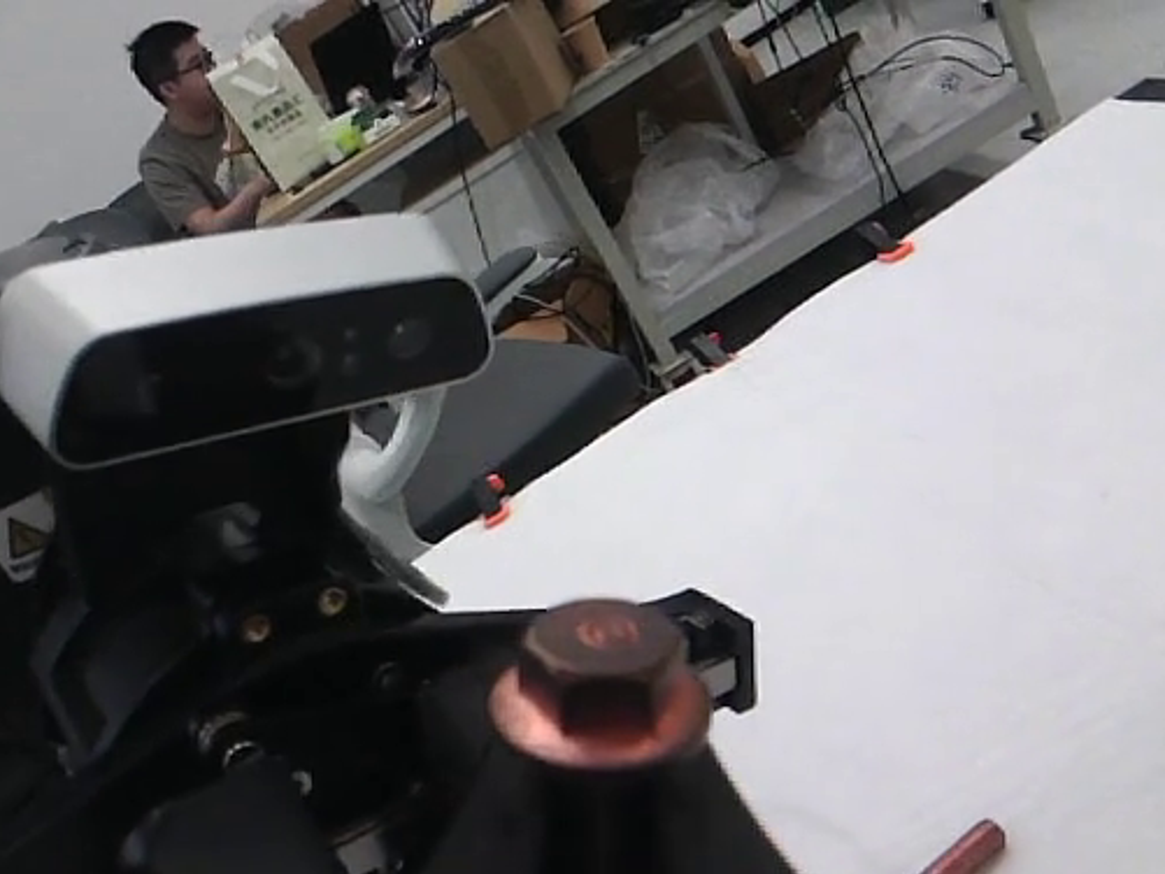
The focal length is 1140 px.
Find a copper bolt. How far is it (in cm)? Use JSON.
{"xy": [601, 691], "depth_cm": 9.0}
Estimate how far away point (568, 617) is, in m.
0.096
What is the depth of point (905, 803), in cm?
36.4
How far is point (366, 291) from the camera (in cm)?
14.9
